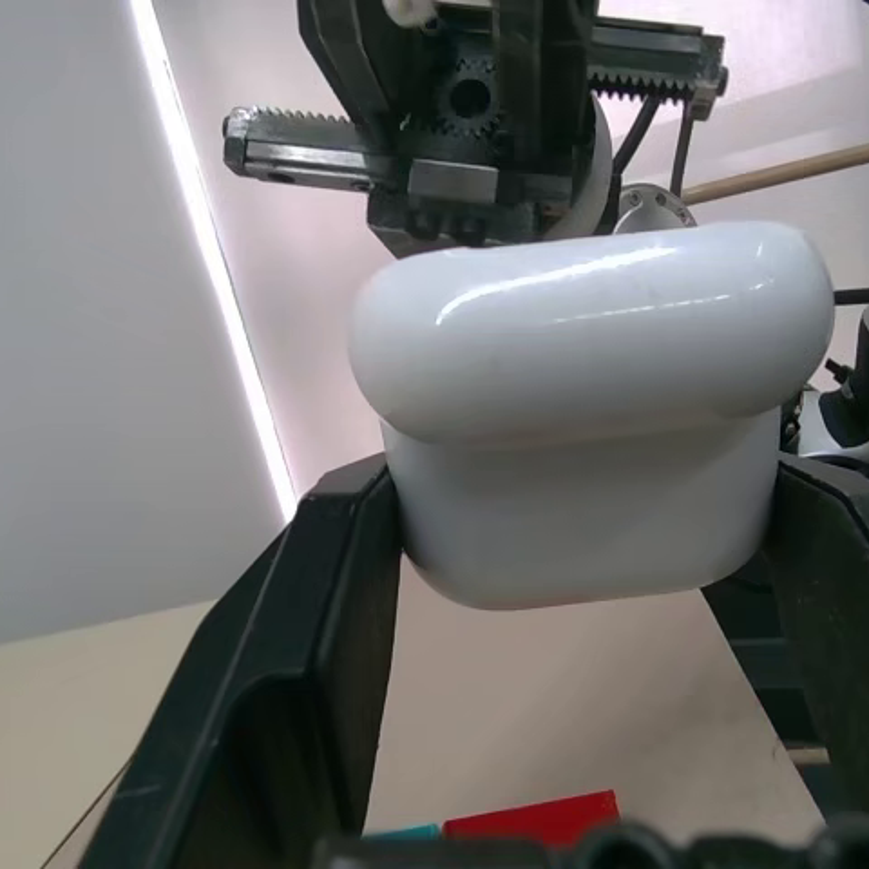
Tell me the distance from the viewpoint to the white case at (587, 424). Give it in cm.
approximately 7.5 centimeters
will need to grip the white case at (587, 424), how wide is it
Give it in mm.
approximately 45 millimeters
